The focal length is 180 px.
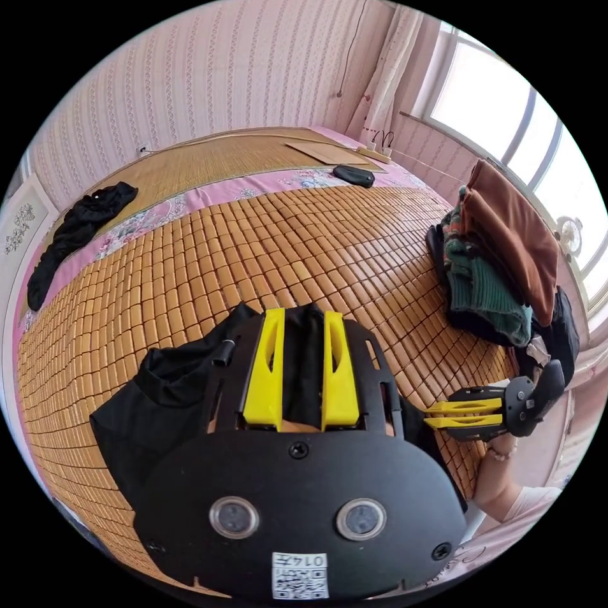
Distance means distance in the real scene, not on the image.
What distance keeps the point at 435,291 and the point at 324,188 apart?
0.409 metres

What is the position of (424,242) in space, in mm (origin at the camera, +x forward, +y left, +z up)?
(411, -329, 171)

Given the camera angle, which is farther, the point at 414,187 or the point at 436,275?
the point at 414,187

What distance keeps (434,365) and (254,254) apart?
14.52 inches

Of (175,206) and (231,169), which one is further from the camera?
(231,169)

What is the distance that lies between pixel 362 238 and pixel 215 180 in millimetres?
475

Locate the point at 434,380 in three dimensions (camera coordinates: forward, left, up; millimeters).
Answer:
(234, -217, -126)

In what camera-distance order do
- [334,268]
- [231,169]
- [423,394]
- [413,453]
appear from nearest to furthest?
[413,453]
[423,394]
[334,268]
[231,169]

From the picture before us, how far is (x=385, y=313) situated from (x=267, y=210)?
0.328 m

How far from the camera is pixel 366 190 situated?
504mm

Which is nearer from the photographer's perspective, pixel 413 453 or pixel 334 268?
pixel 413 453

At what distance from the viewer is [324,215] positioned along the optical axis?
1.286 ft

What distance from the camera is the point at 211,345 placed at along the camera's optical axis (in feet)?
0.703

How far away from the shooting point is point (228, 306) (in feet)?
0.823

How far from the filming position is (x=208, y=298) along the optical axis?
0.252m

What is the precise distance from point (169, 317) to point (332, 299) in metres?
0.258

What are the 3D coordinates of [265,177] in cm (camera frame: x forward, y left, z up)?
(46.4, 11.8, 38.6)

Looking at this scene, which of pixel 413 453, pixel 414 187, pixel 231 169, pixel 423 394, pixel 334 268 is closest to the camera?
pixel 413 453

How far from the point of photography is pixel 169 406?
6.79 inches

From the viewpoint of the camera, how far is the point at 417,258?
1.216 ft

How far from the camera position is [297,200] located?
1.335 feet

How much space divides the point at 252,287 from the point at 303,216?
214 mm

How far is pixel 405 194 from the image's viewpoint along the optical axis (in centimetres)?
56.3
